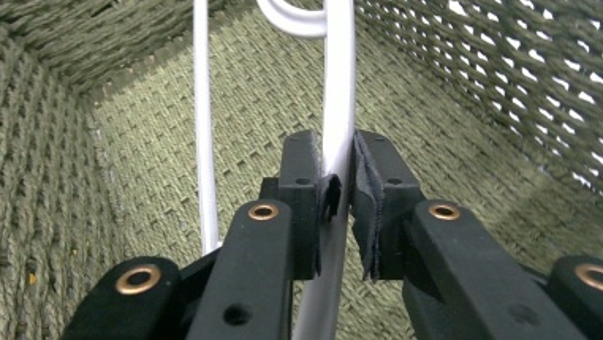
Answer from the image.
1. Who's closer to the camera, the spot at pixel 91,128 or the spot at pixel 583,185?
the spot at pixel 583,185
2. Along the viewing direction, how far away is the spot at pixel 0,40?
roughly 267 millimeters
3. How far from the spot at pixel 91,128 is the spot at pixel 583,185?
roughly 379 millimeters
